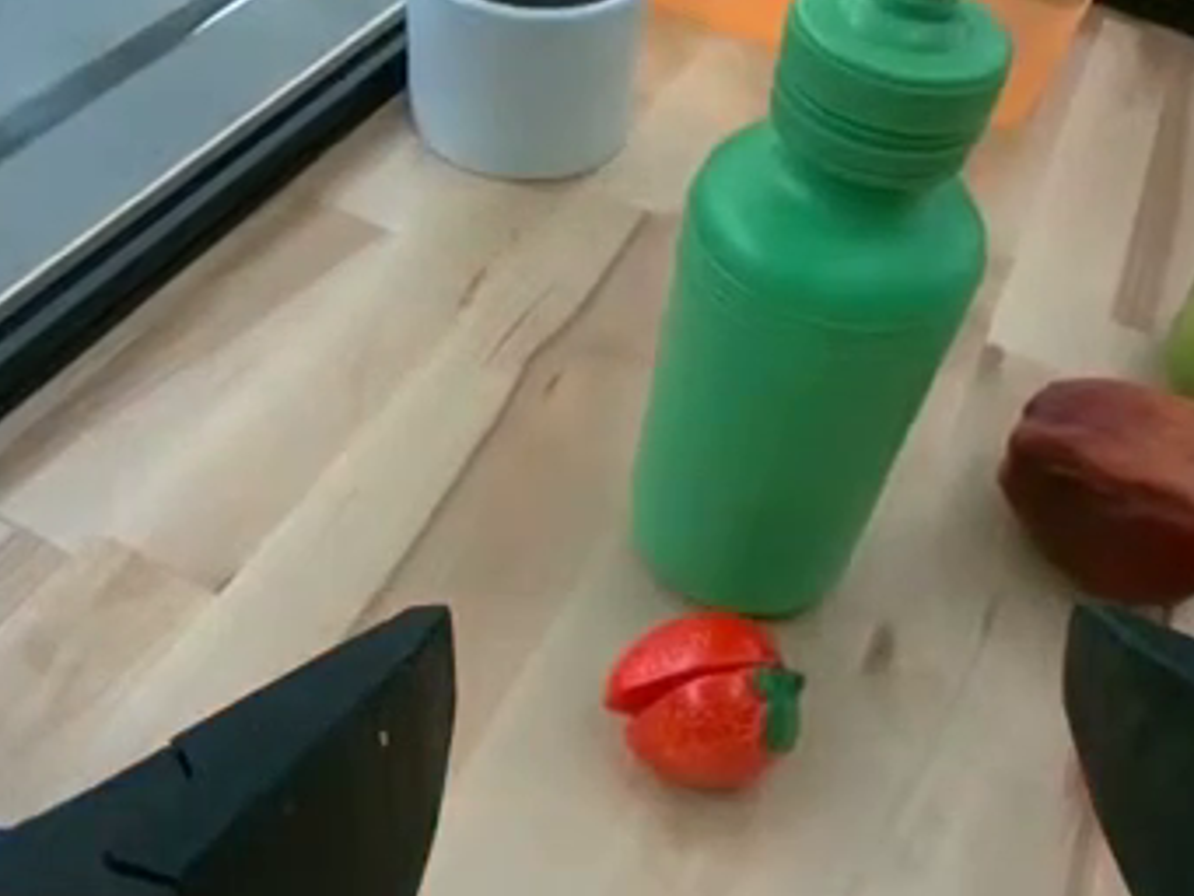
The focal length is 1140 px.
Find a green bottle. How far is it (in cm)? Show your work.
Pixel: (814, 299)
Edges: (687, 199), (959, 329)
Size in pixels = sqrt((959 - 687)^2 + (329 - 199)^2) = 301 px
True size ≈ 7.0 cm
Distance from the camera = focal length * true size / size in pixels = 1140 * 7.0 / 301 = 26.5 cm
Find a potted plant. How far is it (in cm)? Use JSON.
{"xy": [526, 19], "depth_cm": 41.4}
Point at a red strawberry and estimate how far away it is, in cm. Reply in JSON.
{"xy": [702, 698], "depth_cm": 28.5}
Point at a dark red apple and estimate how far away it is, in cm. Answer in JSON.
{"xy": [1136, 491], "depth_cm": 33.5}
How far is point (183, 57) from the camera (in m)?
1.924
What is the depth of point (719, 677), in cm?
28.6
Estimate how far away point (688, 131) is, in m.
0.508
